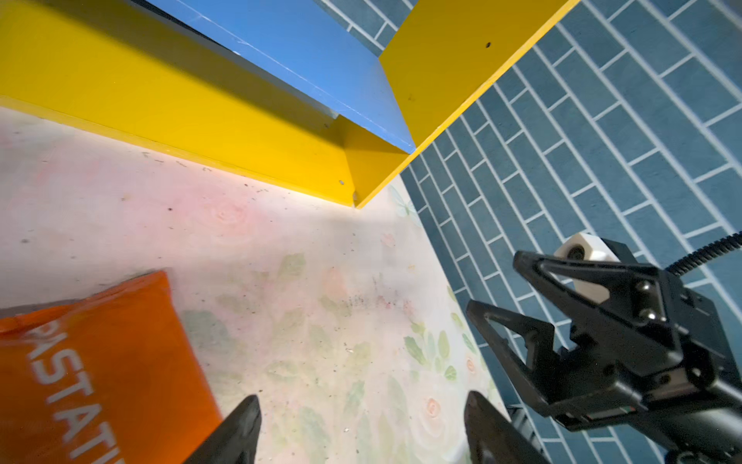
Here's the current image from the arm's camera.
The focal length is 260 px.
how far r the fingers from the orange bag seen at column 106, row 393
Roughly is fine.

roughly 0.16 meters

